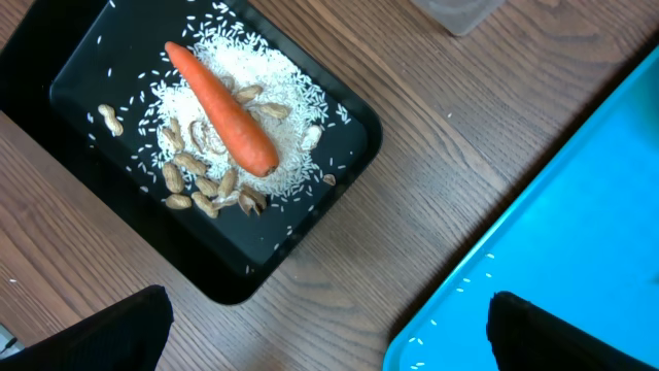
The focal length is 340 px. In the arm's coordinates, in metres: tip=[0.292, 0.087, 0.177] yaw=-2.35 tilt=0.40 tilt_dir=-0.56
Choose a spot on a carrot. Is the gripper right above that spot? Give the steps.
Carrot: pixel (250, 147)
Spot straight below the gripper: (349, 213)
Offset right in the image ~ -0.070 m
Offset up in the image ~ 0.051 m
Image right, in the arm's axes = (cos(yaw), sin(yaw)) = (cos(-2.35), sin(-2.35)) = (-0.703, -0.711)
Image up, in the arm's axes = (-sin(yaw), cos(yaw)) = (0.711, -0.703)
Move = offset right * image right + offset up * image up = -0.070 * (-0.703, -0.711) + 0.051 * (0.711, -0.703) = (0.085, 0.014) m
New position = tip + move = (0.292, 0.087) + (0.085, 0.014) = (0.377, 0.101) m
Length of the move = sqrt(0.085**2 + 0.014**2) = 0.086 m
Lined up (within 0.02 m)? 0.086 >= 0.02, so no
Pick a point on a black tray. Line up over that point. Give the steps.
Black tray: pixel (56, 83)
Spot straight below the gripper: (349, 213)
Offset right in the image ~ -0.257 m
Offset up in the image ~ 0.107 m
Image right, in the arm's axes = (cos(yaw), sin(yaw)) = (cos(-2.35), sin(-2.35)) = (-0.703, -0.711)
Image up, in the arm's axes = (-sin(yaw), cos(yaw)) = (0.711, -0.703)
Move = offset right * image right + offset up * image up = -0.257 * (-0.703, -0.711) + 0.107 * (0.711, -0.703) = (0.257, 0.108) m
New position = tip + move = (0.292, 0.087) + (0.257, 0.108) = (0.549, 0.195) m
Length of the move = sqrt(0.257**2 + 0.108**2) = 0.279 m
Lined up already (within 0.02 m)? 0.279 >= 0.02, so no
